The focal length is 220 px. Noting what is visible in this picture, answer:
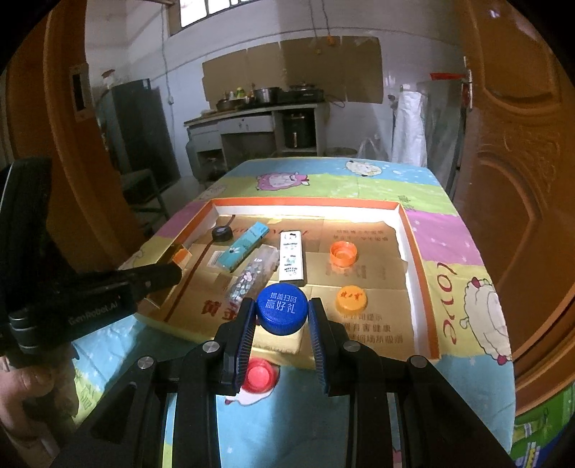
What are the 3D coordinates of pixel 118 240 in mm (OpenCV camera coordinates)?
(-272, -10, 293)

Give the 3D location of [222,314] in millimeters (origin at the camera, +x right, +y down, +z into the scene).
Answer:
(-61, 69, 214)

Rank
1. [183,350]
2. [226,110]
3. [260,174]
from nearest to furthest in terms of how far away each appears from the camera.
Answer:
[183,350] → [260,174] → [226,110]

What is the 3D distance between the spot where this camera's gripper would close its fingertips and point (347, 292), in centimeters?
9.2

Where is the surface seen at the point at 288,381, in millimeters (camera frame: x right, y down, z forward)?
(4, 107, 154)

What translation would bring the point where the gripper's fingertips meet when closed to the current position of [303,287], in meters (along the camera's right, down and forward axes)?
(0.020, 0.005, 0.098)

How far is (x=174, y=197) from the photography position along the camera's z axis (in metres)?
2.213

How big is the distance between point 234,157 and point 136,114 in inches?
58.00

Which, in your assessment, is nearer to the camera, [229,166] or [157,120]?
[229,166]

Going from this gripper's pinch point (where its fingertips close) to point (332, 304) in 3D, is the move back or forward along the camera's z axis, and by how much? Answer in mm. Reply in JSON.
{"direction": "forward", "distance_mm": 77}

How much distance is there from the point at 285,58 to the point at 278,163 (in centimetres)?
176.8

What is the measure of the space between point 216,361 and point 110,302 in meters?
0.070

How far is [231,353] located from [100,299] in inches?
3.01

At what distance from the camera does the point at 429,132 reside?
3.811ft

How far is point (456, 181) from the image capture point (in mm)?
812

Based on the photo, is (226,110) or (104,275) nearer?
(104,275)

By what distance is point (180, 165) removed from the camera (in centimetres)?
262.3

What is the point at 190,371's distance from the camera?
0.061 metres

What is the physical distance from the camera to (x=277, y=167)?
1.780 feet

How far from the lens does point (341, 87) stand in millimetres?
1547

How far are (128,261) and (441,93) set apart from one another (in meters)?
2.115

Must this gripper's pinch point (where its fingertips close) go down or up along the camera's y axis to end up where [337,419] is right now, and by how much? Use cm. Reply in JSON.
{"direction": "down", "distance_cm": 9.1}

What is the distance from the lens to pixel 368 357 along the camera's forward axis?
0.069m

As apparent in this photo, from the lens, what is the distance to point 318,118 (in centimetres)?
141.1

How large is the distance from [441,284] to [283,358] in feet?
0.627

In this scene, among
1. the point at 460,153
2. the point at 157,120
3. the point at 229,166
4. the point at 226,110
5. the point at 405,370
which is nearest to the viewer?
the point at 405,370

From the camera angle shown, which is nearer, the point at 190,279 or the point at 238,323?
the point at 238,323
